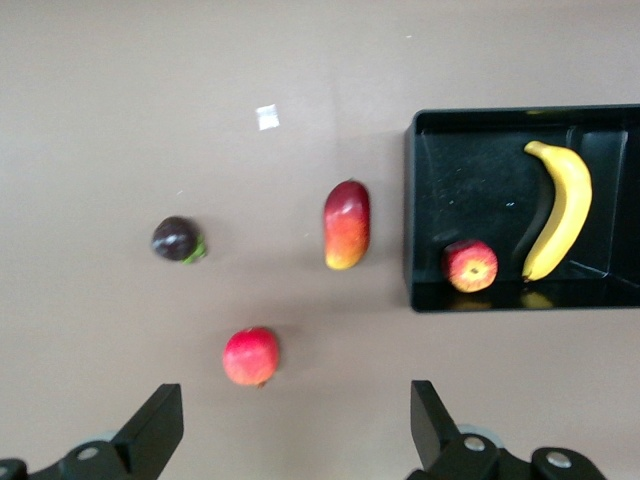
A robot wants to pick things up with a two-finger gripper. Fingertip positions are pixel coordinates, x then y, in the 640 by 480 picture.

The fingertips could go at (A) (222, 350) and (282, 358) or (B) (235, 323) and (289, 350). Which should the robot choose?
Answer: A

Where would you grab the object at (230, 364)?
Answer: [[222, 343], [281, 365]]

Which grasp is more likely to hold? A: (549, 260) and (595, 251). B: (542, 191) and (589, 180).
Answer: B

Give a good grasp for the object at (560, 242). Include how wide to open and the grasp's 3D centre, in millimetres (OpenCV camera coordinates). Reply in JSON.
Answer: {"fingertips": [[539, 196], [593, 195]], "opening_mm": 74, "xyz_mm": [332, -66, 525]}

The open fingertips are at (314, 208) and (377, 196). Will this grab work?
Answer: Yes

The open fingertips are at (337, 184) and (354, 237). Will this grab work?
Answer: No

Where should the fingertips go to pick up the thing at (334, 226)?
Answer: [[316, 224], [375, 224]]

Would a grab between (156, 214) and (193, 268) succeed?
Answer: Yes

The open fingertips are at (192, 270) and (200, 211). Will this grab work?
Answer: No

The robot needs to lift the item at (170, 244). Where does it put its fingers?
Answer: [[164, 211], [193, 266]]

